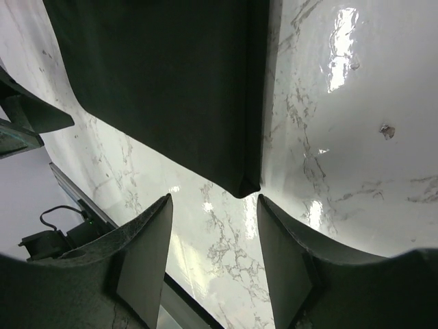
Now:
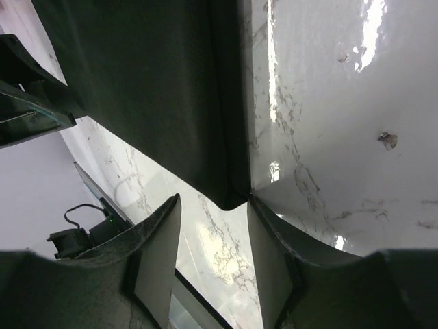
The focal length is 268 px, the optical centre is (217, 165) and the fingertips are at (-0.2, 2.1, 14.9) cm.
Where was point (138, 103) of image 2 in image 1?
[156, 99]
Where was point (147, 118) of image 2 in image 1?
[163, 114]
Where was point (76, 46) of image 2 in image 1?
[88, 45]
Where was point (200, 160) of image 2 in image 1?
[218, 152]
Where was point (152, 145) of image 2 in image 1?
[165, 139]
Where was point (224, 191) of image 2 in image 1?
[239, 180]
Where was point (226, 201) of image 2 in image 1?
[240, 189]
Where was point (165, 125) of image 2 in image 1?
[182, 120]
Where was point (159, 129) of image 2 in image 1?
[174, 124]
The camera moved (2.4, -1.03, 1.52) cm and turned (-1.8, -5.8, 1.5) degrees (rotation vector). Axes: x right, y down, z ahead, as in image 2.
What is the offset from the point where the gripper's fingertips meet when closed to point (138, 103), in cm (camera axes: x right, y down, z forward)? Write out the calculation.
In image 1: (156, 99)
Lens distortion: small
With the camera's turn undone = (156, 99) rotated by (1.8, 5.8, -1.5) degrees = (182, 93)
Shift in x = 182 − 138 = 44 px
Pixels from centre = 182 − 217 = -35 px
Depth = (focal length × move right − pixels from centre × move ahead) / shift = (268 × 2.4 − (-35) × 1.52) / 44 = (643.2 − (-53.2)) / 44 = 696.4 / 44 = 15.8 cm
Right of the camera = (x − centre x) × depth / focal length = (138 − 217) × 15.8 / 268 = -4.7 cm
Down from the camera = (y − centre y) × depth / focal length = (103 − 165) × 15.8 / 268 = -3.7 cm
From the fingertips = (right, down, depth) − fingertips = (-4.7, -3.7, 15.8) − (-0.2, 2.1, 14.9) = (-4.5, -5.8, 0.9) cm
Between the fingers? no
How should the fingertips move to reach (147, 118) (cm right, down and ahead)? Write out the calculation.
In image 1: (163, 114)
Lens distortion: small
With the camera's turn undone = (163, 114) rotated by (1.8, 5.8, -1.5) degrees = (189, 107)
Shift in x = 189 − 147 = 42 px
Pixels from centre = 189 − 217 = -28 px
Depth = (focal length × move right − pixels from centre × move ahead) / shift = (268 × 2.4 − (-28) × 1.52) / 42 = (643.2 − (-42.56)) / 42 = 685.76 / 42 = 16.3 cm
Right of the camera = (x − centre x) × depth / focal length = (147 − 217) × 16.3 / 268 = -4.3 cm
Down from the camera = (y − centre y) × depth / focal length = (118 − 165) × 16.3 / 268 = -2.9 cm
From the fingertips = (right, down, depth) − fingertips = (-4.3, -2.9, 16.3) − (-0.2, 2.1, 14.9) = (-4.1, -5.0, 1.4) cm
Between the fingers? no
